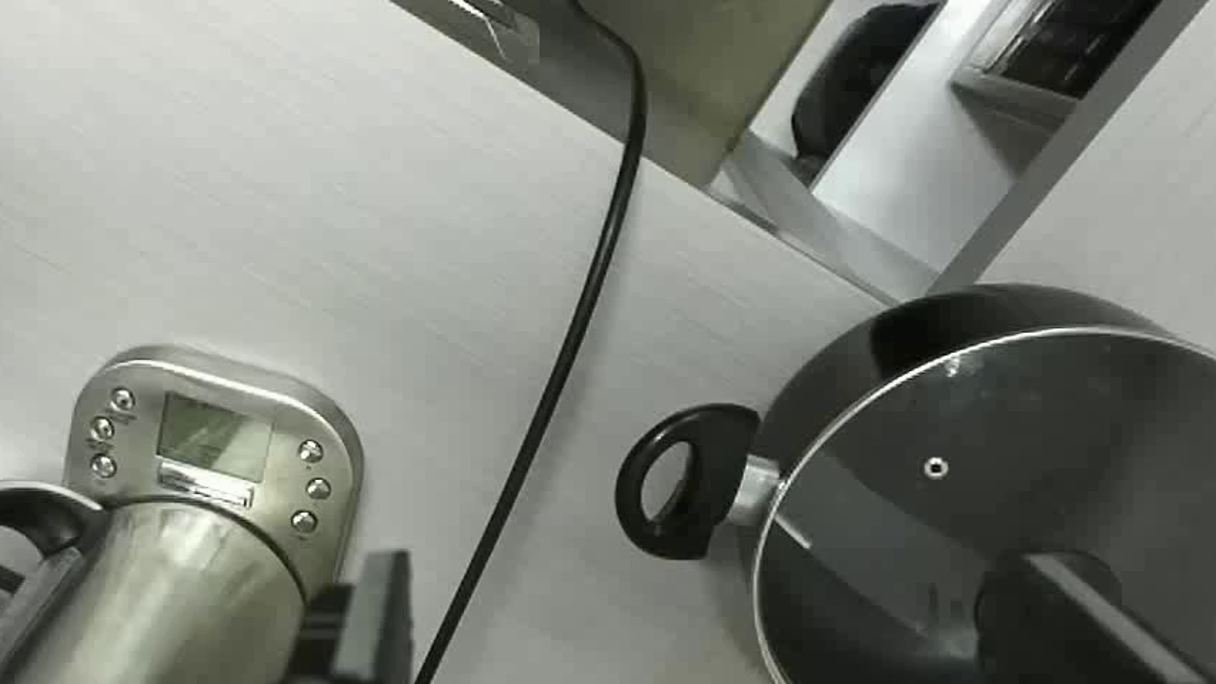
> Were the wrist camera rolled upside down about its lens axis, would the lid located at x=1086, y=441 show up to the left or right of the handle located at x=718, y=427?
left
> In the camera's image, would moving the lid straight to the right head it toward the handle?
no
